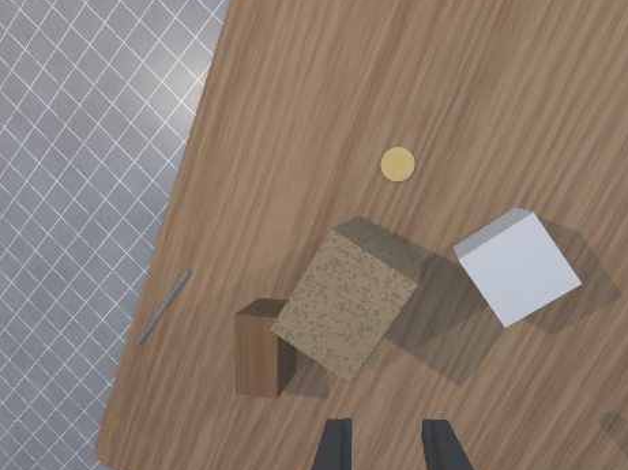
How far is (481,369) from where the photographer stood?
274 mm

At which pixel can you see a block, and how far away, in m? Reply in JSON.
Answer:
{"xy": [515, 264], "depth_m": 0.214}

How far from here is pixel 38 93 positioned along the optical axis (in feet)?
1.149

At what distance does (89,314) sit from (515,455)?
1.190ft

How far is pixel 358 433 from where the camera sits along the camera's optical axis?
1.007 feet

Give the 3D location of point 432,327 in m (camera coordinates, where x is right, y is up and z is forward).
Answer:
(0.088, -0.068, 0.280)

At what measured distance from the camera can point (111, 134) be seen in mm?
337

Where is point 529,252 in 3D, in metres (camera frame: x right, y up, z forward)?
(0.122, -0.010, 0.211)

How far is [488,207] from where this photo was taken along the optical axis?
259mm

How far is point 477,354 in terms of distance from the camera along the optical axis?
273 millimetres

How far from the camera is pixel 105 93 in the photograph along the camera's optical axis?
1.094ft

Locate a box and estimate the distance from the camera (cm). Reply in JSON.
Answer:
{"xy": [349, 296], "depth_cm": 20.5}

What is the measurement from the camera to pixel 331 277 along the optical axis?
0.207 meters

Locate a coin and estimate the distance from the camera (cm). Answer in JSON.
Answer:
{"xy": [398, 164], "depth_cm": 27.1}
